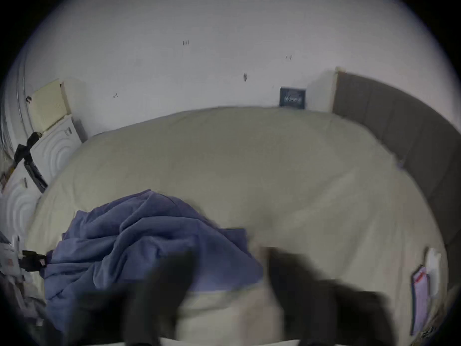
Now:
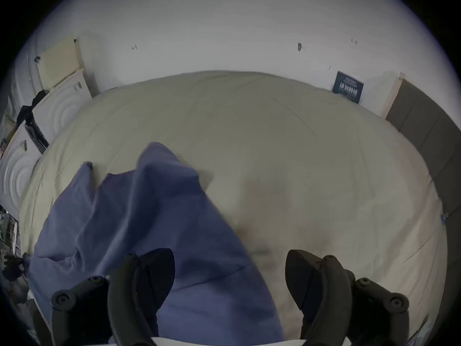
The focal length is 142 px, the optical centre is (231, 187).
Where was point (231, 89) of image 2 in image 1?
[195, 127]
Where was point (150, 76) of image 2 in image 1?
[131, 122]
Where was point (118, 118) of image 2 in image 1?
[120, 158]
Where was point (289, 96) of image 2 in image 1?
[235, 123]
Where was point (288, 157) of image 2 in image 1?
[226, 160]
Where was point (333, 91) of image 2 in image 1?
[280, 105]
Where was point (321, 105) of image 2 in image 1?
[260, 122]
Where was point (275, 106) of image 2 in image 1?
[224, 133]
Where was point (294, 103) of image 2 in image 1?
[238, 127]
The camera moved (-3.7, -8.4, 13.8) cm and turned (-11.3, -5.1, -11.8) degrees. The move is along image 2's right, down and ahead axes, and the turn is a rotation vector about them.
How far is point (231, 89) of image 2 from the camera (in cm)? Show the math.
In image 1: (195, 127)
Lens distortion: too large to triangulate
Estimated depth ≈ 33.1 cm
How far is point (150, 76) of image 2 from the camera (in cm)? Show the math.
In image 1: (131, 122)
Lens distortion: too large to triangulate
Estimated depth ≈ 64.4 cm
